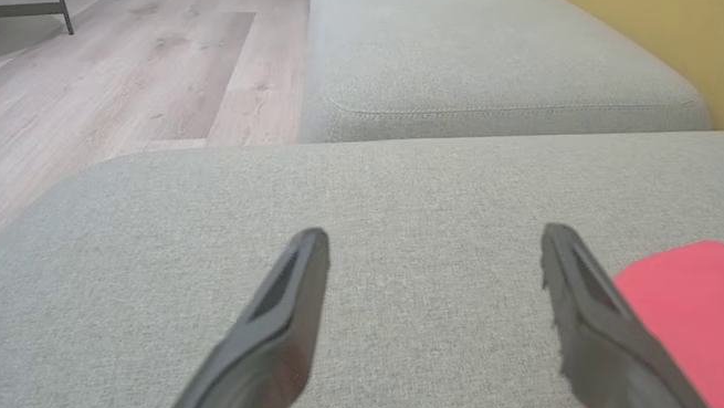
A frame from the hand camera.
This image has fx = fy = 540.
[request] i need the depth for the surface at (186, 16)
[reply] 91 in
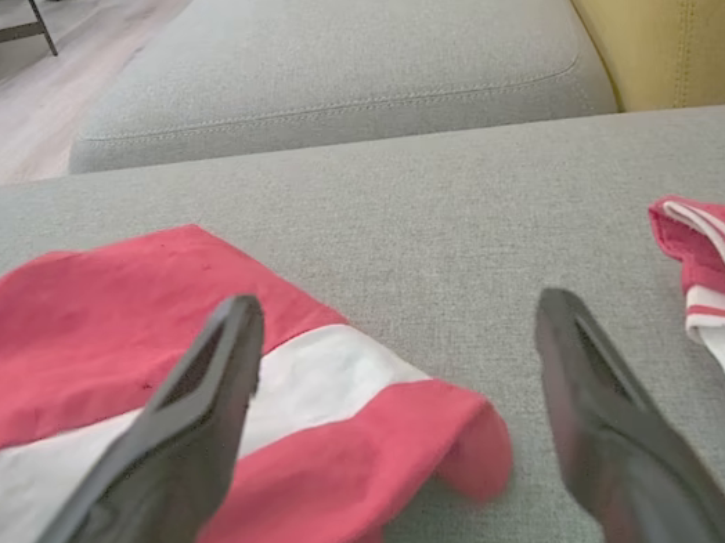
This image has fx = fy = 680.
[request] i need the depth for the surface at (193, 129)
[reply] 26 in
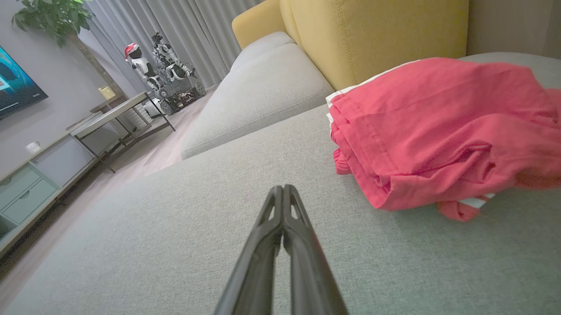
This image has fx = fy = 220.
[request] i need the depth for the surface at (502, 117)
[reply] 6 in
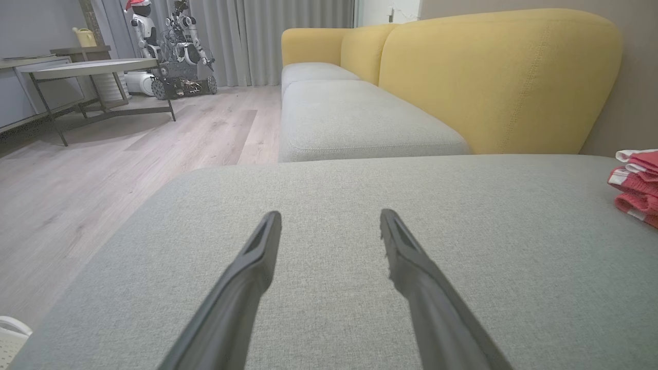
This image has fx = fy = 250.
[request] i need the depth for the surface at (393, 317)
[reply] 9 in
